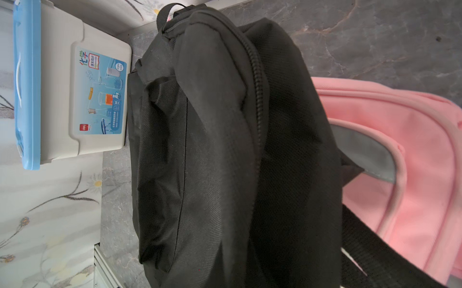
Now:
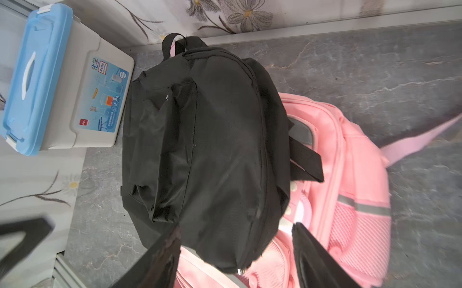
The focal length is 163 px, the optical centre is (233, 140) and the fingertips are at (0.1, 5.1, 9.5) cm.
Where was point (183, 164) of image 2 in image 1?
[175, 195]
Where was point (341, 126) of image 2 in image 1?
out of view
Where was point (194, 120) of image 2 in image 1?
[184, 134]
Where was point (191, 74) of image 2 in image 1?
[172, 62]
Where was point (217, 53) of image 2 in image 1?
[195, 18]
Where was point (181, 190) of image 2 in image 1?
[173, 232]
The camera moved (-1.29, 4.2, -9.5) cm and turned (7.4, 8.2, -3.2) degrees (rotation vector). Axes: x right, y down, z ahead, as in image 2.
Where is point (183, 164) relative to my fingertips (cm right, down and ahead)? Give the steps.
Match in image 1: (175, 195)
Lens distortion: small
With the camera's turn undone = (175, 195) rotated by (-7.4, -8.2, 3.2) degrees = (139, 220)
Disparity in y = 220 - 164 = 56 px
Pixels from centre = 220 - 140 = 80 px
Depth = (focal length · move down - pixels from centre · move ahead) / disparity = (163 · 4.2 - 80 · (-9.5)) / 56 = (684.6 - (-760)) / 56 = 1444.6 / 56 = 25.8 cm
Right of the camera ≈ -7.9 cm
Down from the camera ≈ 3.5 cm
Offset = (right, down, depth) - fingertips = (-7.9, 3.5, 25.8) - (0.1, 5.1, 9.5) = (-8.0, -1.6, 16.3) cm
Would closing now pinch that exact spot? no
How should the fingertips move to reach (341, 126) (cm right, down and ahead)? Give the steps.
Match in image 1: out of view, so can't triangulate
Estimated depth ≈ 20.4 cm
Right of the camera ≈ 13.5 cm
Down from the camera ≈ -1.6 cm
Offset = (right, down, depth) - fingertips = (13.5, -1.6, 20.4) - (0.1, 5.1, 9.5) = (13.4, -6.7, 10.9) cm
Would closing now pinch that exact spot? no
